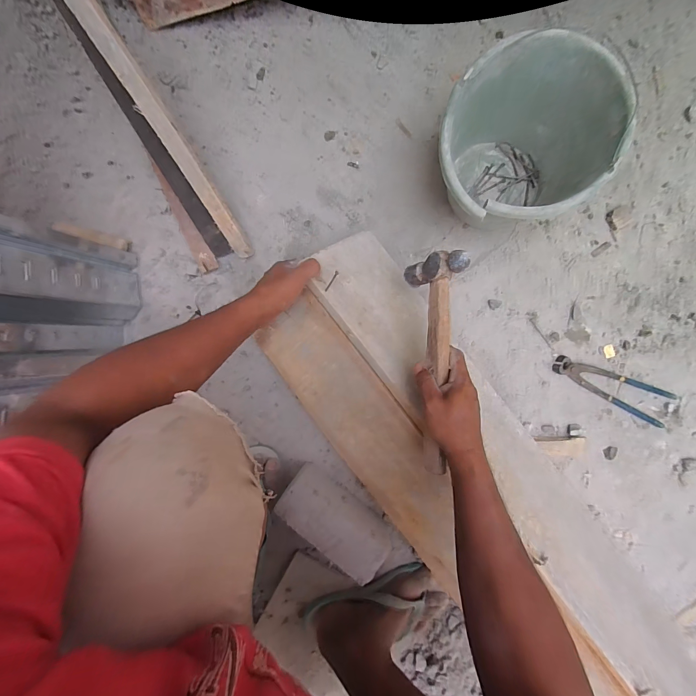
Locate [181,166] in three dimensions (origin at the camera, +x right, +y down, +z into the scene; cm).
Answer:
(-26.4, -28.6, 50.6)

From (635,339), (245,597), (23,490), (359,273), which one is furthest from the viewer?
(635,339)

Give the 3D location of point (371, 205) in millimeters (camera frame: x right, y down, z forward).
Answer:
(45, -270, 609)

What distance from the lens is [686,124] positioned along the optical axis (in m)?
0.574

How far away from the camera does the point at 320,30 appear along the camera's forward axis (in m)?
0.604

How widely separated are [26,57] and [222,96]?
1.290 feet

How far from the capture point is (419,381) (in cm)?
42.4

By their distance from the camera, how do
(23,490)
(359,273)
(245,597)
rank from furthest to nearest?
1. (359,273)
2. (245,597)
3. (23,490)

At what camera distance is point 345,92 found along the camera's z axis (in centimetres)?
60.5

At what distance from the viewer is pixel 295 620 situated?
61.8cm

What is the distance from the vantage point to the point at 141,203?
0.624m

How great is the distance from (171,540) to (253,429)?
41.3cm

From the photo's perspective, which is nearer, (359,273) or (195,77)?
(359,273)

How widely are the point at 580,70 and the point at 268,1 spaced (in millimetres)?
572

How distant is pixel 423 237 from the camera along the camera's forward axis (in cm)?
60.9

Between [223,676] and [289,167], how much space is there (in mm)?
694

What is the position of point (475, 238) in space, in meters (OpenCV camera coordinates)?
(0.237, -0.203, 0.595)

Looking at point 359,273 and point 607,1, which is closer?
point 359,273

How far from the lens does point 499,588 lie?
31.4 cm

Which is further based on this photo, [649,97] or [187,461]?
[649,97]

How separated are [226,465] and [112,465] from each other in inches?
3.04

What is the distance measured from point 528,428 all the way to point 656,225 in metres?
0.433

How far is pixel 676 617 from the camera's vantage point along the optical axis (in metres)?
0.568
